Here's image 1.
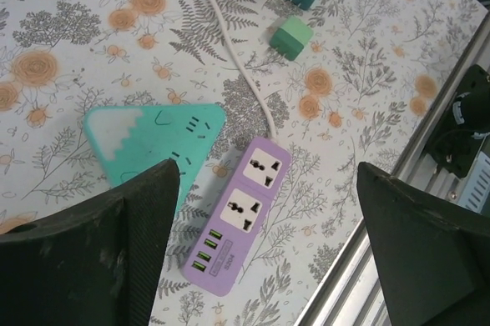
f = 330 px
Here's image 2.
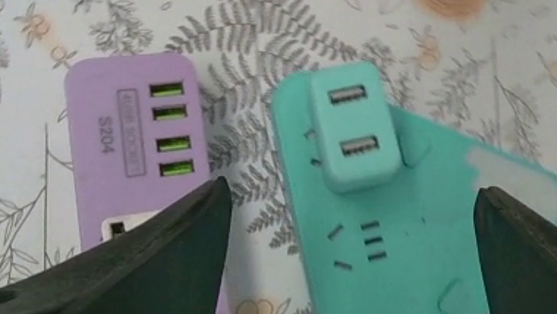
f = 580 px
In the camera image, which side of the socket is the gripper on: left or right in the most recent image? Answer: left
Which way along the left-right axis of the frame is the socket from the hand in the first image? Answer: left
